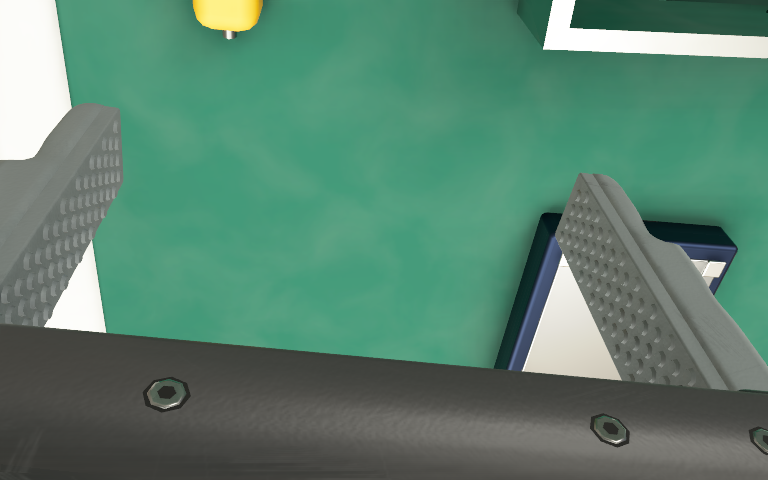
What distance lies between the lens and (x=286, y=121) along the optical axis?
305 millimetres

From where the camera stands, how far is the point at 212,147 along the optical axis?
311 mm

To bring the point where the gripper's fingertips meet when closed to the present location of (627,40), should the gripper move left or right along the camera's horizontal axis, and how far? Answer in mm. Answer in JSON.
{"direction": "right", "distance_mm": 97}

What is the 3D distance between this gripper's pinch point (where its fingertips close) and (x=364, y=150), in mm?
154

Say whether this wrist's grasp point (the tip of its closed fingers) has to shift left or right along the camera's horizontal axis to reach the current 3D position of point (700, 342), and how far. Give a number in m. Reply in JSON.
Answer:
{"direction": "right", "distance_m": 0.063}

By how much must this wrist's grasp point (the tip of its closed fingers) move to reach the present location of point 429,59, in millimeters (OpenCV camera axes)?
(27, -64, 128)

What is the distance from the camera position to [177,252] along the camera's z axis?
34.4 cm

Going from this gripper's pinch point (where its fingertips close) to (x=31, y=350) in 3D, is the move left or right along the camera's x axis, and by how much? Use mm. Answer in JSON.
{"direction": "left", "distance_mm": 31}

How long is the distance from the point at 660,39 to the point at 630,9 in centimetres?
2.9

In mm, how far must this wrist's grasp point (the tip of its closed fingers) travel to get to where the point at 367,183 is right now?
163

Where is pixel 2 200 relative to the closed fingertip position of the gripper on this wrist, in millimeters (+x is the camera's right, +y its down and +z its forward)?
(-58, 9, -51)

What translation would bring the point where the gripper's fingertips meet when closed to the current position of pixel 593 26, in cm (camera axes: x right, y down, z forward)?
(8.5, -6.3, 8.0)

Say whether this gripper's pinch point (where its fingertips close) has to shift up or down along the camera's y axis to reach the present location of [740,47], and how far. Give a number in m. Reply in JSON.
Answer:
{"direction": "up", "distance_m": 0.056}

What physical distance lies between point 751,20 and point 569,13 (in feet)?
0.28

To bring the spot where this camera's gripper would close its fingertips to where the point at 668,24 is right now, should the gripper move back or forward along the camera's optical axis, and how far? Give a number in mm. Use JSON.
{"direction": "forward", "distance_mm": 88}

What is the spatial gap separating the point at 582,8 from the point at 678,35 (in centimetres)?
3.9

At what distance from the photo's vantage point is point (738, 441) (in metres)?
0.08

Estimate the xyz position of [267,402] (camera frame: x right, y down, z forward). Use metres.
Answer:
(-0.013, 0.018, 0.072)

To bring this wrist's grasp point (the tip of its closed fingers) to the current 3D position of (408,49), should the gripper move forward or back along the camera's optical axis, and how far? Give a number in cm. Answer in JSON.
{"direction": "forward", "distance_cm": 12.5}

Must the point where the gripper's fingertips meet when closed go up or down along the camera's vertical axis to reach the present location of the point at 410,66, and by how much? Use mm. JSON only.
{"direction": "up", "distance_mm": 61}
